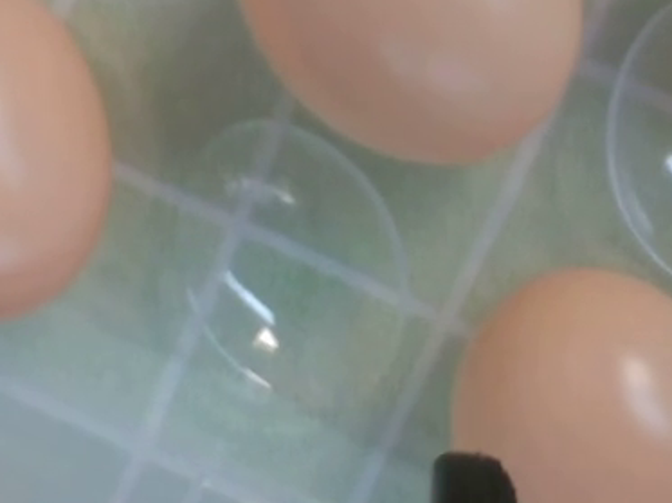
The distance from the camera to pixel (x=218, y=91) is 18.9 centimeters.
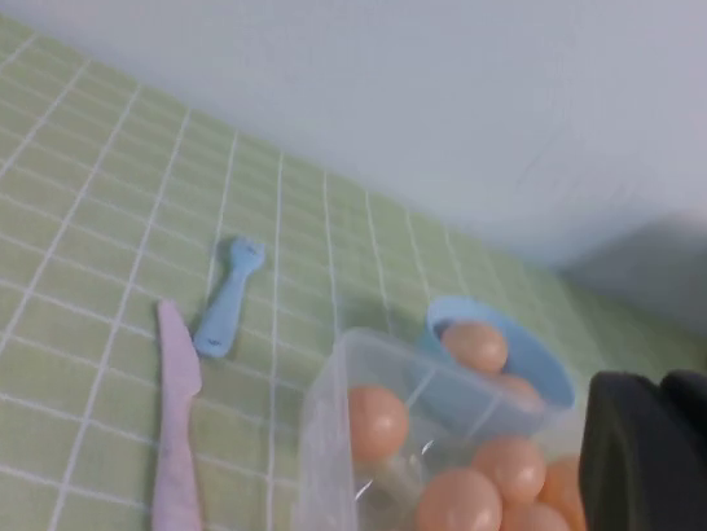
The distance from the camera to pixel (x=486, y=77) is 74.7 centimeters.
